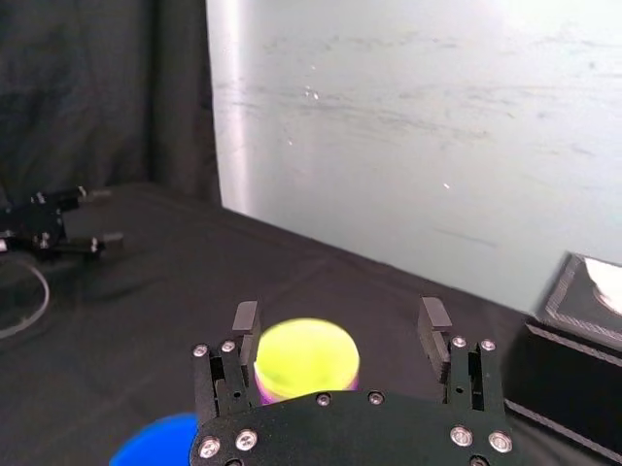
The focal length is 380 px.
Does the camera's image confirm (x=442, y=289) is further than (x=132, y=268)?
No

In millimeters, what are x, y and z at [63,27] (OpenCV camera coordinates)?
(-459, -388, 694)

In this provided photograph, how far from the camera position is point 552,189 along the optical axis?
0.589 metres

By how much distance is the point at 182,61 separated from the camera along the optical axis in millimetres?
854

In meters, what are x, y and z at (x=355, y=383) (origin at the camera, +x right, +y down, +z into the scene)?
(0.024, 0.086, 0.227)

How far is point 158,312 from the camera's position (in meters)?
0.426

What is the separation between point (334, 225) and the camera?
3.024ft

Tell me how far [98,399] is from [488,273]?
0.637 metres

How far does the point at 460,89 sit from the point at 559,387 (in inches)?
20.21

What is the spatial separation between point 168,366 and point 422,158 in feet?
1.853

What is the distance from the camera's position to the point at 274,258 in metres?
0.539

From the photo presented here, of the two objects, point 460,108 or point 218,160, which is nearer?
point 460,108

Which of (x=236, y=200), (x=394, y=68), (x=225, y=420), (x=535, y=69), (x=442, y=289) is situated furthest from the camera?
(x=236, y=200)

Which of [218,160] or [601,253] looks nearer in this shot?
[601,253]

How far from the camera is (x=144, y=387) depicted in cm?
32.7

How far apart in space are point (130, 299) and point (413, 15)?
0.621 meters

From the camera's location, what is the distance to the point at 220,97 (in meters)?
0.952

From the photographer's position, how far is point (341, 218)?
35.43 inches

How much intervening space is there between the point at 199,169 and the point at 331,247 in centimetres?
53.4

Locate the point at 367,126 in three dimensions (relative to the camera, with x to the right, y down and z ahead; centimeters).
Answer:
(10.7, -22.7, 77.2)

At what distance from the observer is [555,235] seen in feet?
1.990

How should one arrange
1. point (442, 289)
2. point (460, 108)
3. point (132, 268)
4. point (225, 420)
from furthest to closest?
point (460, 108) > point (132, 268) > point (442, 289) > point (225, 420)

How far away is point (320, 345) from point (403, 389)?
123mm
